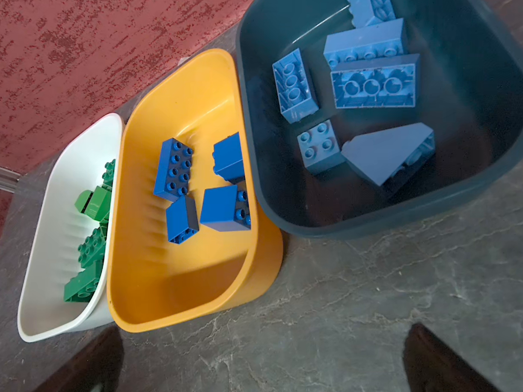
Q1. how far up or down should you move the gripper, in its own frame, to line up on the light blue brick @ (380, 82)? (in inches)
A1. 1.9 in up

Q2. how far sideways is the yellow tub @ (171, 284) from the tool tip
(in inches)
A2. 3.5 in to the left

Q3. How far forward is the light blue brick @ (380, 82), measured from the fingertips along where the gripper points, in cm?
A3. Roughly 17.0 cm

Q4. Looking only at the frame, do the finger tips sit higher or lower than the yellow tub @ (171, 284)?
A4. Lower

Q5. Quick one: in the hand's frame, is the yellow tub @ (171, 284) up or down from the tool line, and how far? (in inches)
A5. 5.4 in down

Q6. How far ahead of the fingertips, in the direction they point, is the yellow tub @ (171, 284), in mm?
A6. Roughly 161 mm

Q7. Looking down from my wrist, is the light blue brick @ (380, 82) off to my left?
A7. No

